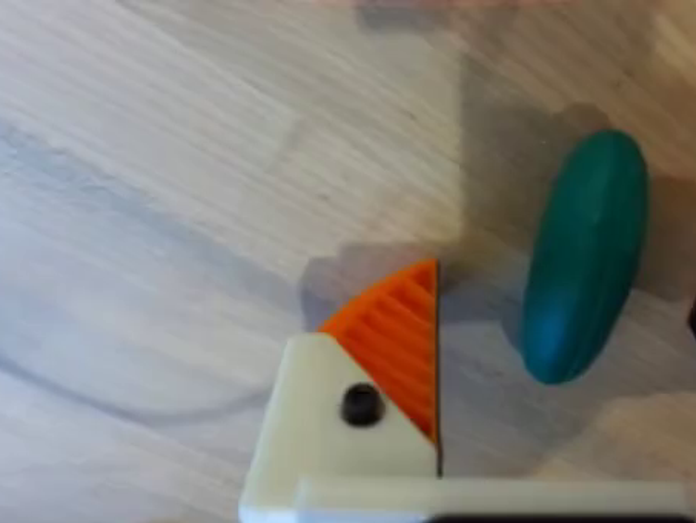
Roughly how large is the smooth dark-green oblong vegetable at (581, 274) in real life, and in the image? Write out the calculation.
Actual size ≈ 8.5 cm
Endpoints: (555, 382), (617, 131)
Size in pixels = √((617 − 555)² + (382 − 131)²) = 259 px
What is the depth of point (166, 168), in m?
0.176
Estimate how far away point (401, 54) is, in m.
0.166
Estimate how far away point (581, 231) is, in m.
0.165
